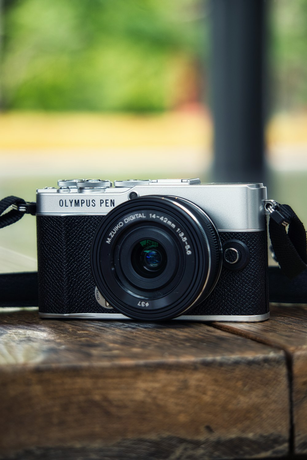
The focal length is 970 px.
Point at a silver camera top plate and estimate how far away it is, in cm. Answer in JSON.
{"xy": [204, 195], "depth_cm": 47.8}
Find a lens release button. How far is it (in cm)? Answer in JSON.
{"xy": [235, 254], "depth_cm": 47.8}
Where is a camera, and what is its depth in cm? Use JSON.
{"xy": [152, 250], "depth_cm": 48.0}
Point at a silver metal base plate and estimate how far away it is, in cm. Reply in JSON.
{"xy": [180, 317], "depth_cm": 47.5}
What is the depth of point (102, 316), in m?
0.49
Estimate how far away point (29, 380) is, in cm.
38.3
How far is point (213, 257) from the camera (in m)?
0.46
